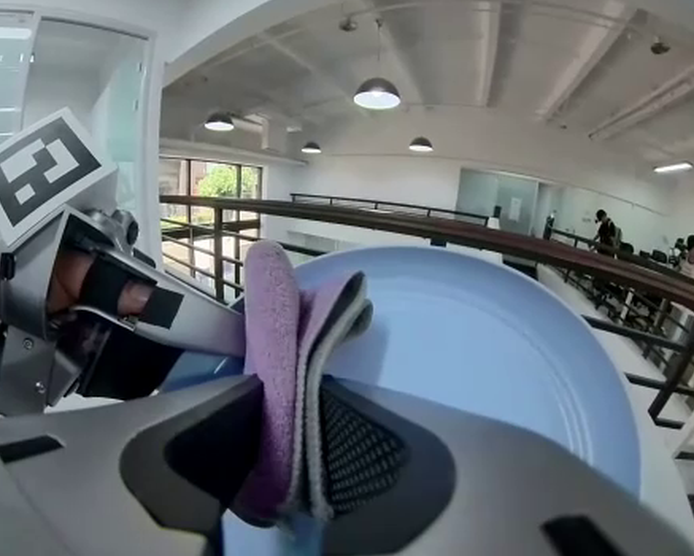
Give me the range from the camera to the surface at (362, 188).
266.3 in
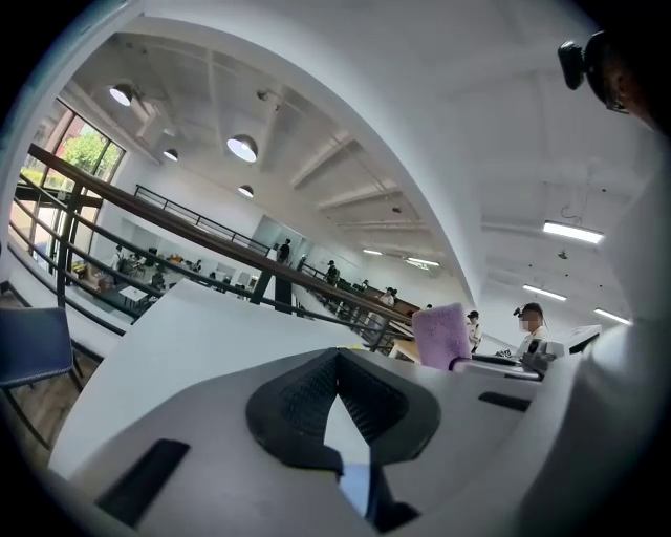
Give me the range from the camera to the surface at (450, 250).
81.9 in
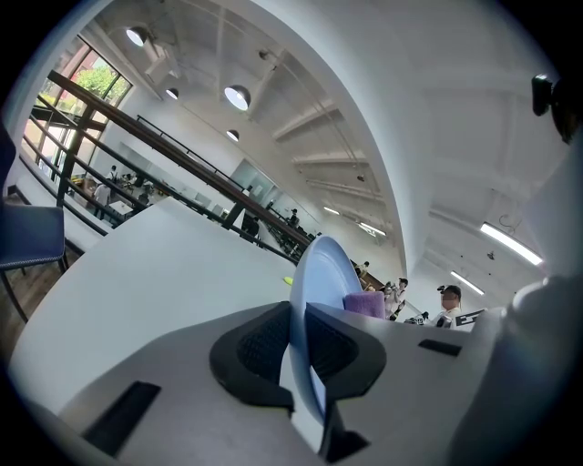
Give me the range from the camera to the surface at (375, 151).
45.9 in
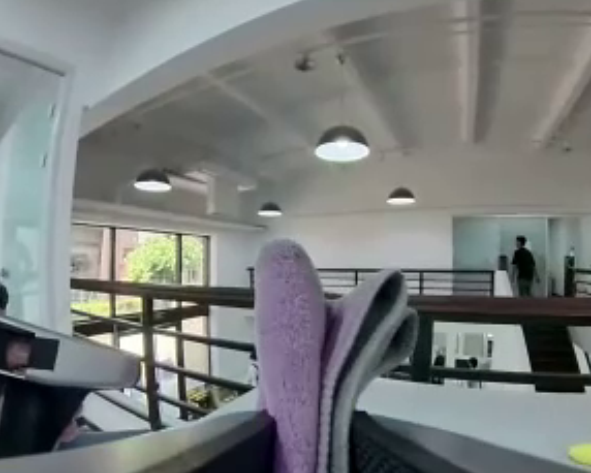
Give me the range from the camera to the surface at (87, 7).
71.9 in
